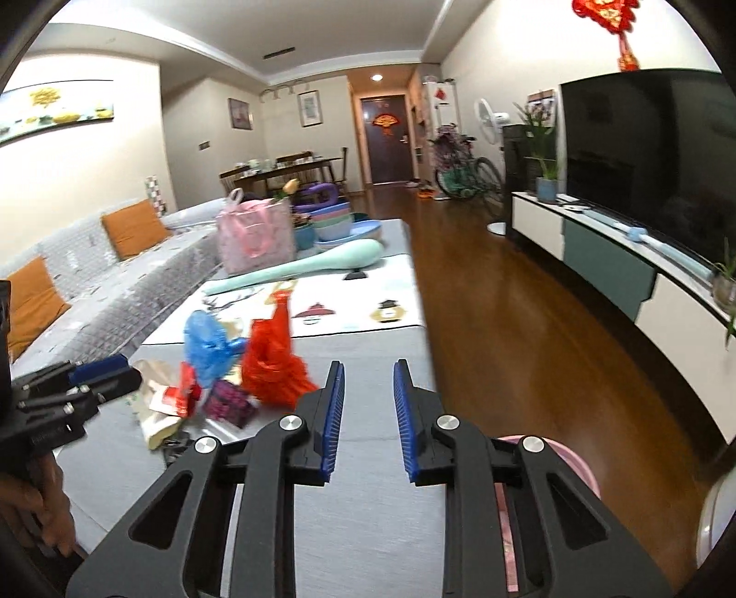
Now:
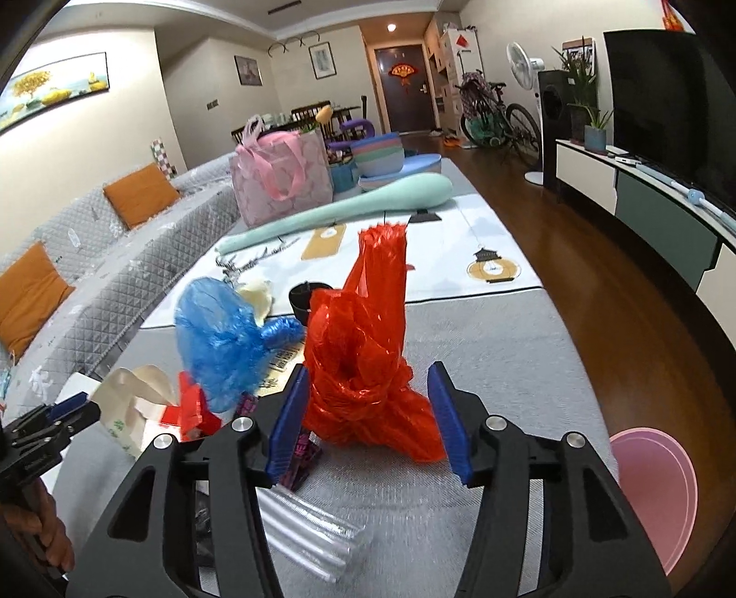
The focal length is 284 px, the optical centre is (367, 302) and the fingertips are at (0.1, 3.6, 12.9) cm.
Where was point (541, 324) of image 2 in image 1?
[407, 349]
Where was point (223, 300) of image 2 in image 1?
[210, 324]
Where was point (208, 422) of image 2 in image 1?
[196, 392]
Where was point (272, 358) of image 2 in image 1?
[234, 359]
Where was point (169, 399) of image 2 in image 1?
[169, 383]
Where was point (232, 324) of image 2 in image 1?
[213, 337]
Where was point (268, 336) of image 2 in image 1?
[233, 347]
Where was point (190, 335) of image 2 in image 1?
[190, 340]
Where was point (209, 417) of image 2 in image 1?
[198, 389]
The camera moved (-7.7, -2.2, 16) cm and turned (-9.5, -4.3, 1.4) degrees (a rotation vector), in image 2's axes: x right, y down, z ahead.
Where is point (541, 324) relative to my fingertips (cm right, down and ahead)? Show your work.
In image 1: (407, 349)
Lens distortion: too large to triangulate
Depth ≈ 22.7 cm
Right of the camera ≈ 16.2 cm
Down from the camera ≈ 2.1 cm
From the fingertips = (right, down, depth) - fingertips = (16.2, 2.1, 22.7) - (0.1, 3.6, 12.9) = (16.1, -1.5, 9.8) cm
Between the fingers? no
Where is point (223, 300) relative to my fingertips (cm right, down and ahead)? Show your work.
In image 1: (210, 324)
Lens distortion: too large to triangulate
Depth ≈ 18.8 cm
Right of the camera ≈ -10.6 cm
Down from the camera ≈ -0.1 cm
From the fingertips = (right, down, depth) - fingertips = (-10.6, -0.1, 18.8) - (0.1, 3.6, 12.9) = (-10.7, -3.7, 5.9) cm
Between the fingers? no
